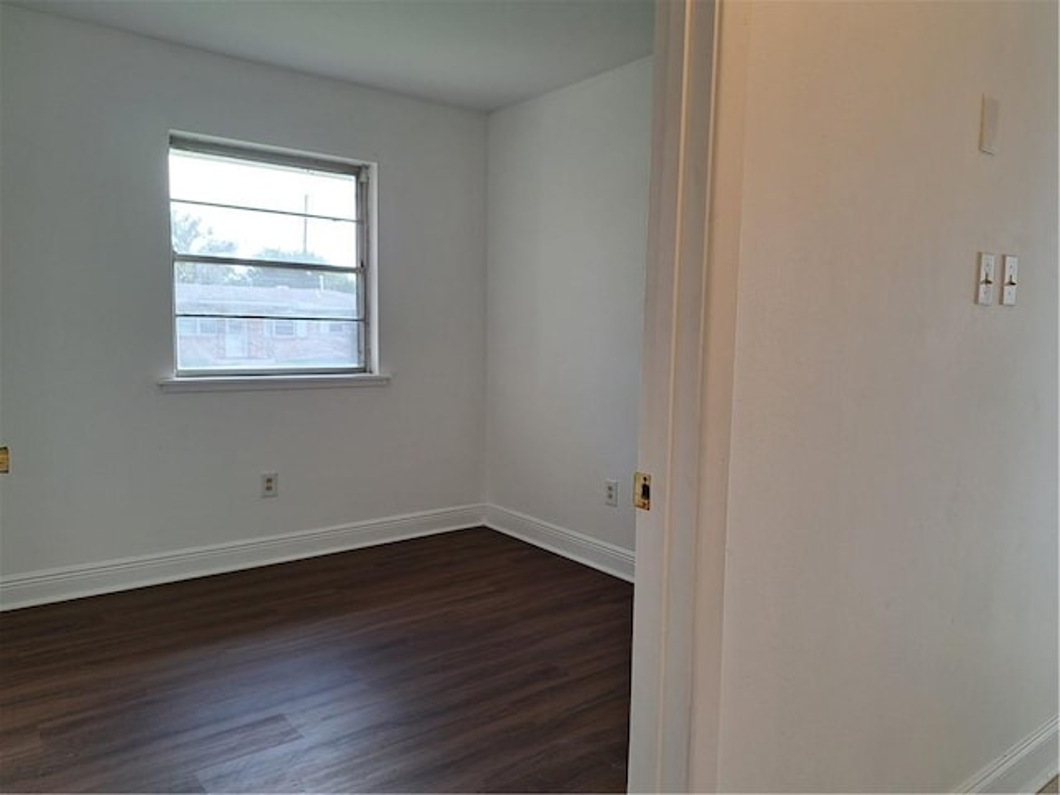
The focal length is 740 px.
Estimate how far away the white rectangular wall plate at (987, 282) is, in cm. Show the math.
Edges: (988, 253), (983, 305)
Physical size ≈ 11.4 cm
Size in the image = √((988 − 983)² + (305 − 253)²) = 52 px
Distance = focal length × physical size ÷ size in the image = 740 × 11.4 ÷ 52 = 162.2 cm
